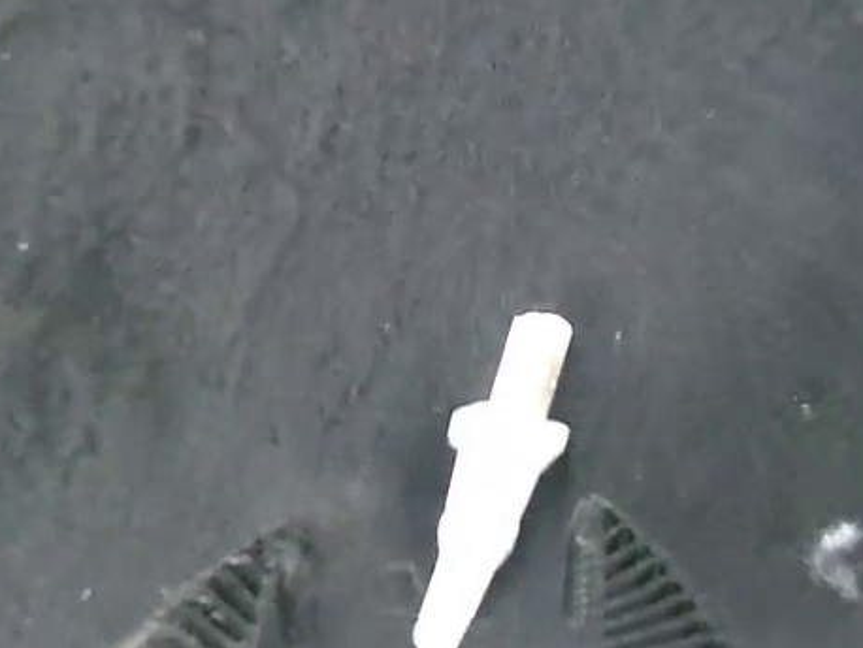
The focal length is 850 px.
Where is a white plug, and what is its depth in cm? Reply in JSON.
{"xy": [496, 479], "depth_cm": 13.3}
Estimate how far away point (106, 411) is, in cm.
13.6
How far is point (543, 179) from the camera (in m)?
0.13
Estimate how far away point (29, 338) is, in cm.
13.3
